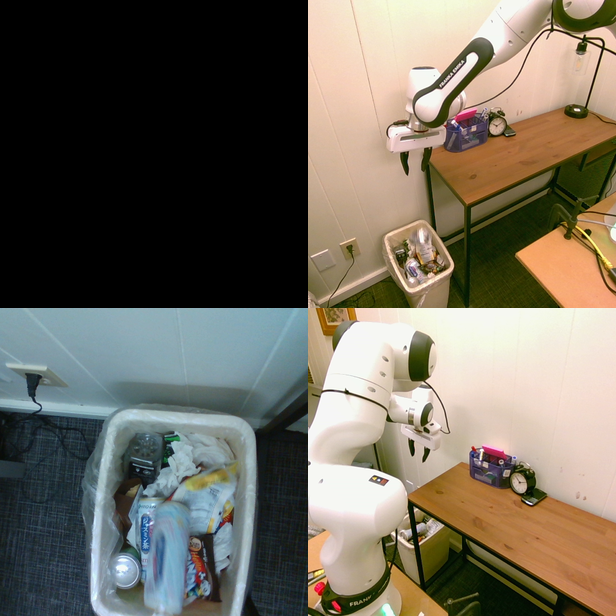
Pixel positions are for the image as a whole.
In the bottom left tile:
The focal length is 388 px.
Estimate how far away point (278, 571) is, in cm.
90.4
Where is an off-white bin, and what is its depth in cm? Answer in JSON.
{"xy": [181, 414], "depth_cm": 64.8}
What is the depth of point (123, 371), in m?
0.657
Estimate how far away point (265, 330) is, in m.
0.444
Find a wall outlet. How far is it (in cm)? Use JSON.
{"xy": [54, 380], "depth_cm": 76.3}
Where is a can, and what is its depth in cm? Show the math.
Location: (128, 571)
Endpoints: (121, 551), (132, 587)
Apparent size = √((132 - 121)² + (587 - 551)²) = 38 px
Actual size ≈ 6.5 cm
Depth = focal length · actual size / apparent size = 388 · 6.5 / 38 = 66.4 cm
